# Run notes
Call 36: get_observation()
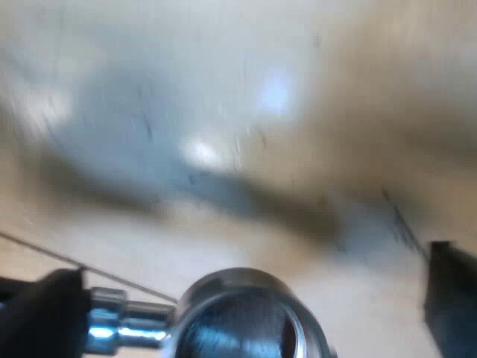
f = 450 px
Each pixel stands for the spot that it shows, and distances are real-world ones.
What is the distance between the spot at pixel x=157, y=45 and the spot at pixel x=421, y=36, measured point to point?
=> 13.9 centimetres
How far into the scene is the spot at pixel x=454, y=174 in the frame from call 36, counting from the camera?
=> 24.6 centimetres
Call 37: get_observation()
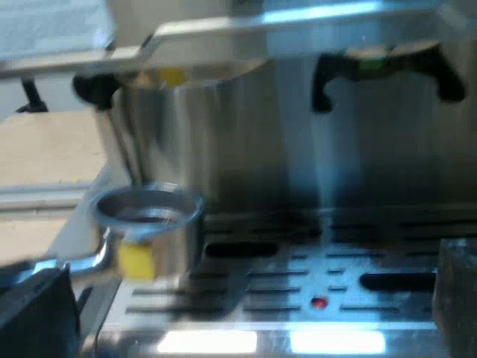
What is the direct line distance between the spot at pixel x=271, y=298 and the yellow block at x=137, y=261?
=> 9.8 centimetres
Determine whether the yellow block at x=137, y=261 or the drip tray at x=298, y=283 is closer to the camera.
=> the yellow block
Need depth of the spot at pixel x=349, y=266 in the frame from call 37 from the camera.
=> 33.5 centimetres
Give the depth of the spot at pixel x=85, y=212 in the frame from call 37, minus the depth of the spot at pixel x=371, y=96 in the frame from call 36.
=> 18.4 centimetres
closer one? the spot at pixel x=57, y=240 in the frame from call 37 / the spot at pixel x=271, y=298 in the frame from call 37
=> the spot at pixel x=271, y=298 in the frame from call 37
